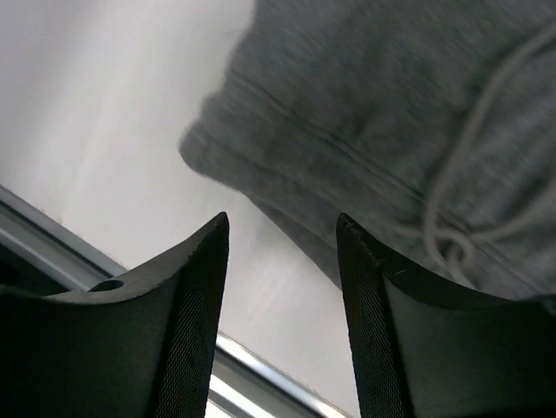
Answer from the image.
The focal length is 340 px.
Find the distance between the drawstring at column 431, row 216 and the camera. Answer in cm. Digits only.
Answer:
20.6
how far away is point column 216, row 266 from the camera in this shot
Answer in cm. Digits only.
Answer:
13.0
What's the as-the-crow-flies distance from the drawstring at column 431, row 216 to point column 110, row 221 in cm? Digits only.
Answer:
21.4
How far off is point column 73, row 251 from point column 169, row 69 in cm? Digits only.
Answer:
14.8
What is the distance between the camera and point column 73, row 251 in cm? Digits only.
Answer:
25.1
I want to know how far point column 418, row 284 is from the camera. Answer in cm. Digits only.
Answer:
7.9
